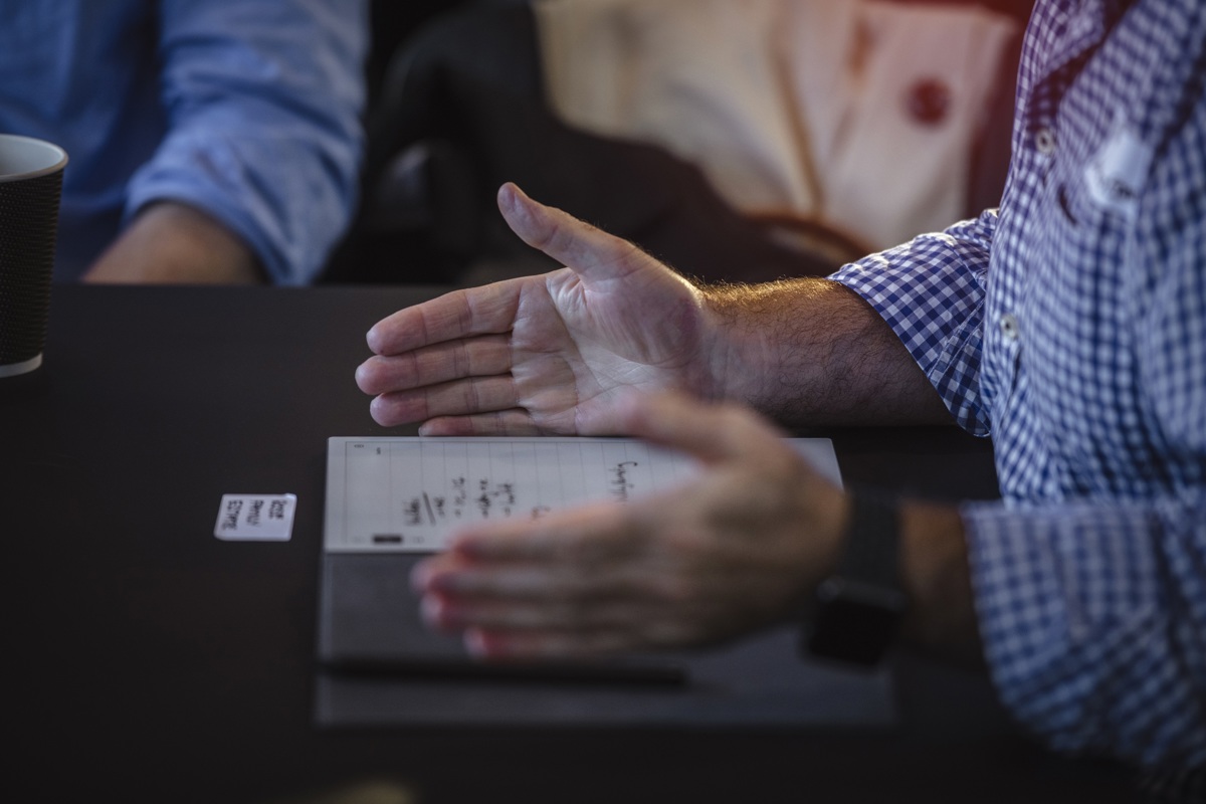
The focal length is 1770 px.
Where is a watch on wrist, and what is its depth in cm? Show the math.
Pixel: (861, 587)
Edges: (844, 660), (881, 495)
Size in pixels = √((881 − 844)² + (660 − 495)²) = 169 px
Actual size ≈ 7.3 cm
Distance = focal length × actual size / size in pixels = 1770 × 7.3 / 169 = 76.5 cm
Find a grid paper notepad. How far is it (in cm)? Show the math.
Pixel: (489, 483)
Edges: (327, 497), (830, 447)
Size in pixels = √((830 − 327)² + (497 − 447)²) = 505 px
Actual size ≈ 25.8 cm
Distance = focal length × actual size / size in pixels = 1770 × 25.8 / 505 = 90.4 cm
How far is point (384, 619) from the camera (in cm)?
80.5
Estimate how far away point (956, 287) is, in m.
1.01
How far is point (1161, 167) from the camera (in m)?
0.79
